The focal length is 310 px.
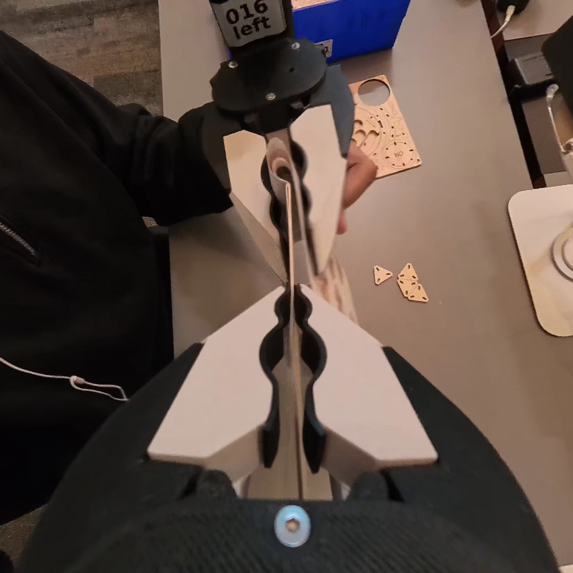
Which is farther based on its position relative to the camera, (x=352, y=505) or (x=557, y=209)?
(x=557, y=209)

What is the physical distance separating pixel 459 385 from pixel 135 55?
1908mm

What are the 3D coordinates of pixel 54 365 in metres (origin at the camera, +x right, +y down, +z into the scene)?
(-0.211, 0.075, 0.279)

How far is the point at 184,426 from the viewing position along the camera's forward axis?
6.8 centimetres

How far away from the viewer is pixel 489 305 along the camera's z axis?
0.44 m

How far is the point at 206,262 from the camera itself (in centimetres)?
49.3

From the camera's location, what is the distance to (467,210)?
1.581 feet

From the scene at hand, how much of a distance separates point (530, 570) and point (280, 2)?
251 mm

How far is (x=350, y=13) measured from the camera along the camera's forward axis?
495 mm

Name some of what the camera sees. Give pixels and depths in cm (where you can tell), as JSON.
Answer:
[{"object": "blue bin", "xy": [356, 8], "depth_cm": 48.9}, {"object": "wooden board", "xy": [387, 126], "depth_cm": 52.9}, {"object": "white base plate", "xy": [561, 261], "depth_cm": 43.9}, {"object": "black jacket", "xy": [27, 193], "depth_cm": 29.3}, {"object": "thin white cord", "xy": [79, 380]}, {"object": "grey table", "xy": [463, 383], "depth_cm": 41.2}]

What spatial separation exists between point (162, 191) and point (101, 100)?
11.4cm

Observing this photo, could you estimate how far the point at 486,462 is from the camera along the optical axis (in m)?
0.06

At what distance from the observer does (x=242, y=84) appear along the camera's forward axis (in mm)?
203

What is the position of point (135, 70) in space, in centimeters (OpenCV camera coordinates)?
(-69.0, -97.4, 153.5)

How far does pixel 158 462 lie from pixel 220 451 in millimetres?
13

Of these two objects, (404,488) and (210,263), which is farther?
(210,263)

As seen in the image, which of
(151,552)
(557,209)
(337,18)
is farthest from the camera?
(337,18)

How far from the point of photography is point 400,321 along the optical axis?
0.44m
